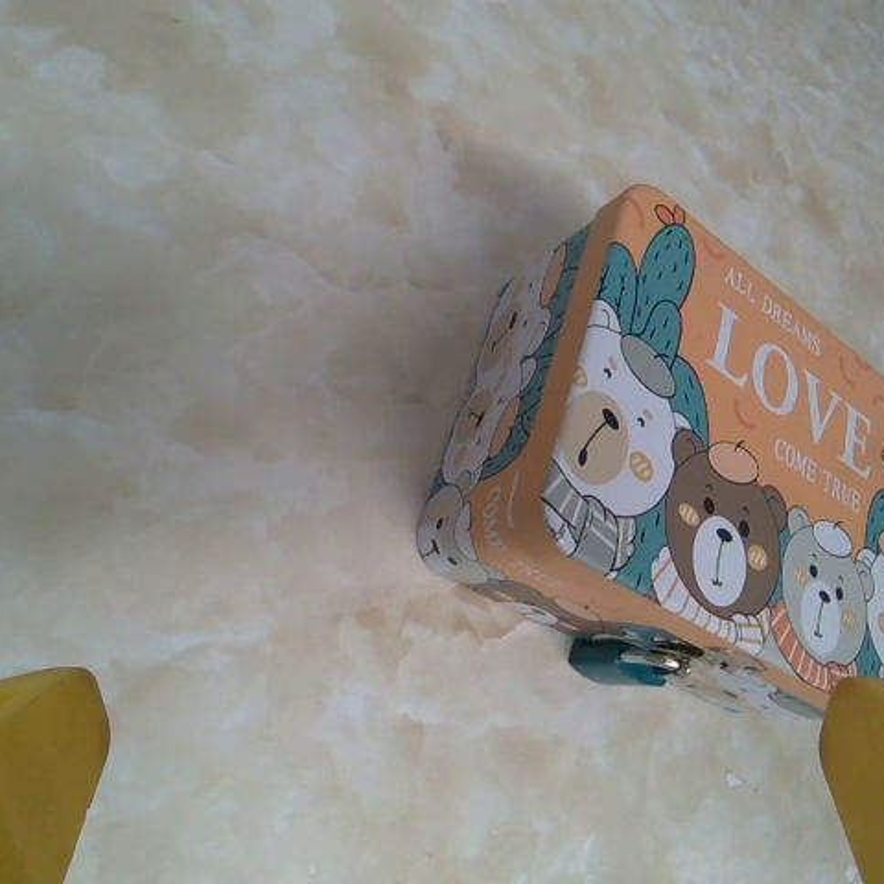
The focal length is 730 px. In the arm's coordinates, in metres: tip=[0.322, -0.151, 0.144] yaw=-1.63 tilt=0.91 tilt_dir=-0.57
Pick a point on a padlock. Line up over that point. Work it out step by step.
Padlock: at (627, 658)
Going straight down, the gripper lands at: (209, 691)
Gap right in the picture: about 0.127 m
Gap up in the picture: about 0.012 m
Picture right, in the arm's axes = (cos(yaw), sin(yaw)) = (cos(-1.63), sin(-1.63)) = (-0.059, -0.998)
Picture up, in the arm's axes = (-sin(yaw), cos(yaw)) = (0.998, -0.059)
Move = gap right * picture right + gap up * picture up = 0.127 * (-0.059, -0.998) + 0.012 * (0.998, -0.059) = (0.004, -0.127) m
Goal = tip + move = (0.322, -0.151) + (0.004, -0.127) = (0.326, -0.278) m
Distance to move = sqrt(0.004^2 + (-0.127)^2) = 0.127 m
Lined up to begin with (within 0.02 m)? 0.127 >= 0.02, so no
